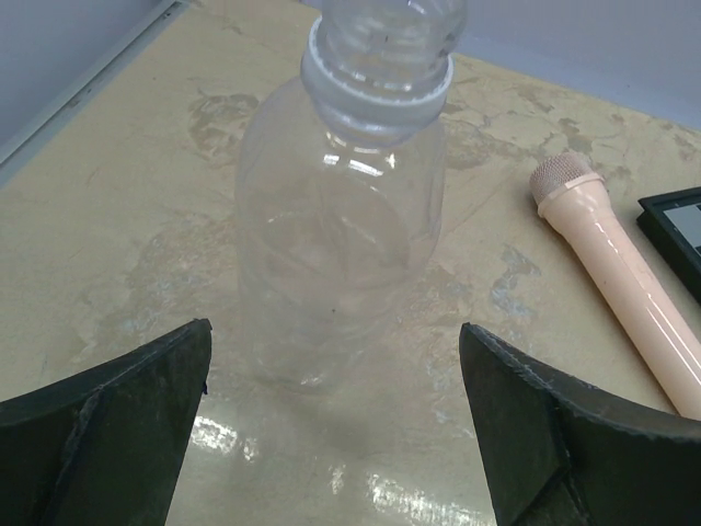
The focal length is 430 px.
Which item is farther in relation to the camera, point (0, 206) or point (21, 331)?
point (0, 206)

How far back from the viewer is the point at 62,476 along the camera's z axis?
0.074 m

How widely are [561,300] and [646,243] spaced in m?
0.107

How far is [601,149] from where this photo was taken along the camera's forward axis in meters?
0.400

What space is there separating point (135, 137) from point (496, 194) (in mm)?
283

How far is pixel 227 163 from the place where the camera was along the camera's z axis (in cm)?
31.8

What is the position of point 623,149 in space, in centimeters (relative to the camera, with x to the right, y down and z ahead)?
(25.5, -11.2, 40.5)

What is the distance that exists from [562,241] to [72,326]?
0.336 meters

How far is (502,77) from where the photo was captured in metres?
0.437

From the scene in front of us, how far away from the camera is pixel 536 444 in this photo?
8.6cm

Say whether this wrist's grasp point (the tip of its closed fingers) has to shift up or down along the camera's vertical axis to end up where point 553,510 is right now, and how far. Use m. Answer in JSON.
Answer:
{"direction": "down", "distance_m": 0.021}

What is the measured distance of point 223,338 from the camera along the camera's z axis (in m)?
0.249

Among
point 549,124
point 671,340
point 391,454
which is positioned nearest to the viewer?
point 391,454

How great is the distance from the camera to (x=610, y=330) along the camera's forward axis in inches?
11.53

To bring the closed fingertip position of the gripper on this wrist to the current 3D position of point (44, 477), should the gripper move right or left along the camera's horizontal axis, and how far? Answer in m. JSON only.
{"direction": "left", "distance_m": 0.043}

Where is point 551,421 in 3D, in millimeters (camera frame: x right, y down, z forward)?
(37, 29, 80)

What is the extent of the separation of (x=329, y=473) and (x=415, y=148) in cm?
25.6

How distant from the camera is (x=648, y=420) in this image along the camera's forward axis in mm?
72

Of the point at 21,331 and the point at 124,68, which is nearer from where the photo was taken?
the point at 21,331

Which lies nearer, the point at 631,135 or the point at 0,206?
the point at 0,206

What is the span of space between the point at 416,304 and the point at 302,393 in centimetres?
9.3

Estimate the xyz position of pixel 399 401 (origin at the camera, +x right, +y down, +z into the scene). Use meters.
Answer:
(0.024, 0.078, 0.245)

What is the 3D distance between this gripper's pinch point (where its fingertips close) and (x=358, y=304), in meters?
0.126

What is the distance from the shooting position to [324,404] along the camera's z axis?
23.8 centimetres

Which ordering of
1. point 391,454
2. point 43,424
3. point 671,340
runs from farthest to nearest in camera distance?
point 671,340, point 391,454, point 43,424

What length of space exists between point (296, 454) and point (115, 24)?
0.433 metres

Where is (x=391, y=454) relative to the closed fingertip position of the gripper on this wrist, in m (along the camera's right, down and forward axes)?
(0.027, 0.077, 0.082)
